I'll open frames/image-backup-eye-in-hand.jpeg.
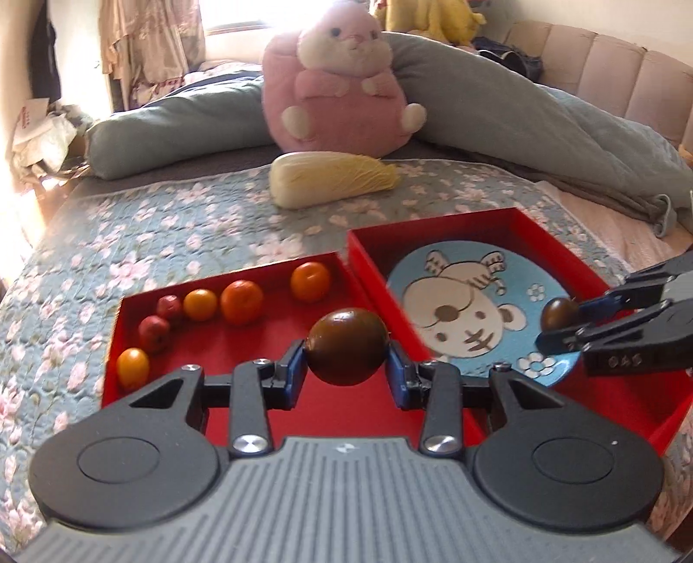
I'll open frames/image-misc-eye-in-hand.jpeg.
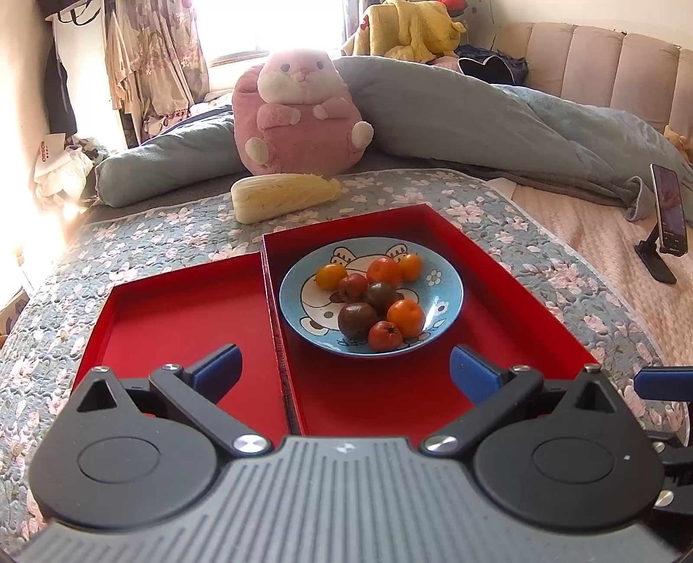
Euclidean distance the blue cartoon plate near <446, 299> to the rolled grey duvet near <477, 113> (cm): 57
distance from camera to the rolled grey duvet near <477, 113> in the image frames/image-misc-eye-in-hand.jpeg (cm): 68
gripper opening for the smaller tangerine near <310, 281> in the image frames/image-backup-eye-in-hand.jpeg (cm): 4
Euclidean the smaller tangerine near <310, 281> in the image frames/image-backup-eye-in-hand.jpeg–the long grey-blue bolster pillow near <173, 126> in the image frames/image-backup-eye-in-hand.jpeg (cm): 53
